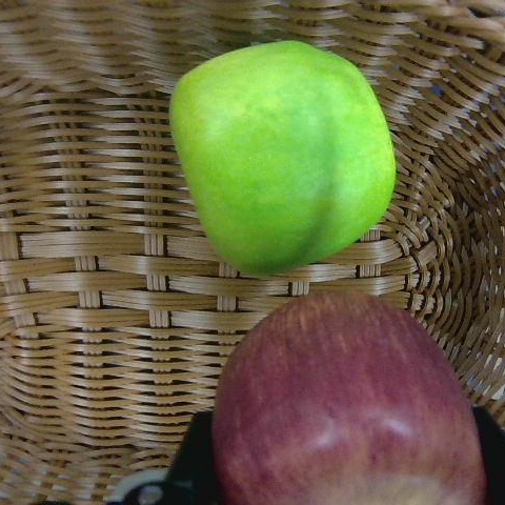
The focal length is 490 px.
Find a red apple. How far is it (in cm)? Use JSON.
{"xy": [343, 407], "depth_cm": 12.4}
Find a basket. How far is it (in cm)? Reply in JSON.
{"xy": [106, 316], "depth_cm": 22.5}
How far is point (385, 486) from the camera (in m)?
0.118
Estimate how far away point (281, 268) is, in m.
0.177
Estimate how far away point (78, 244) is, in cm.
21.8
